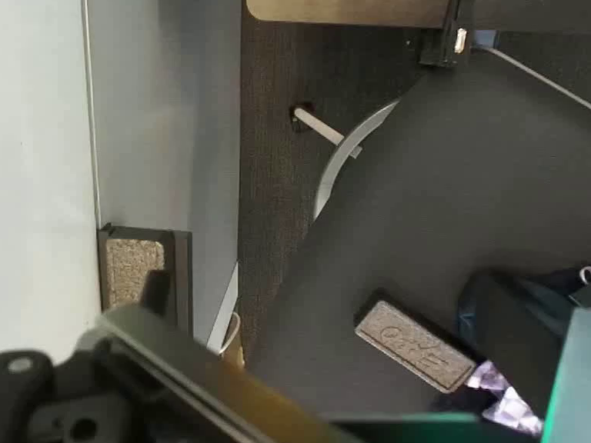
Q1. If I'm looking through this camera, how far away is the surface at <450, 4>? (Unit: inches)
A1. 20.8

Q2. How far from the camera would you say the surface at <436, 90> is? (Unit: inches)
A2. 21.9

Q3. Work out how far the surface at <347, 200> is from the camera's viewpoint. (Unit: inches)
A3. 24.2

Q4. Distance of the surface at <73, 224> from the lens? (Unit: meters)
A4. 0.465

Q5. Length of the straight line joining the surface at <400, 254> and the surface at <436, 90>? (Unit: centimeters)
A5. 17.0

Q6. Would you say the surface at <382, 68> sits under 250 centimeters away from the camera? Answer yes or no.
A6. yes

